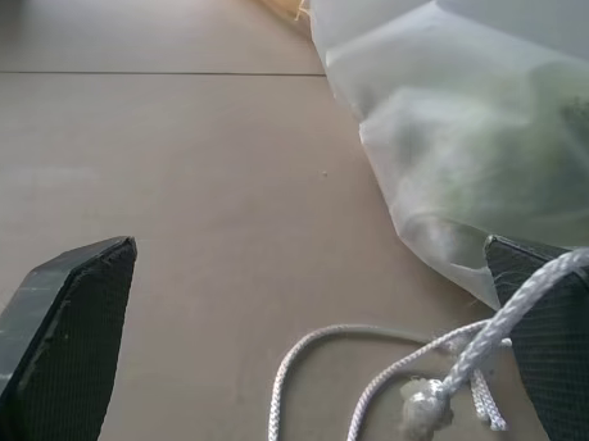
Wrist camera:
Q: Which has the larger depth value, the surface at (80, 360) or the surface at (393, 82)?
A: The surface at (393, 82).
Q: What's the depth of the surface at (27, 230) in this frame? A rough figure will do.
A: 15 centimeters.
Q: Report the depth value at the surface at (358, 373). A rough figure will do.
A: 15 centimeters.
Q: is the surface at (384, 335) further away than 30 centimeters from cam
Answer yes or no.
A: No.
Q: Estimate how far from the lens the surface at (291, 390) is. A rough figure will do.
A: 14 centimeters.
Q: Estimate depth: the surface at (173, 316). A rough figure will do.
A: 15 centimeters.
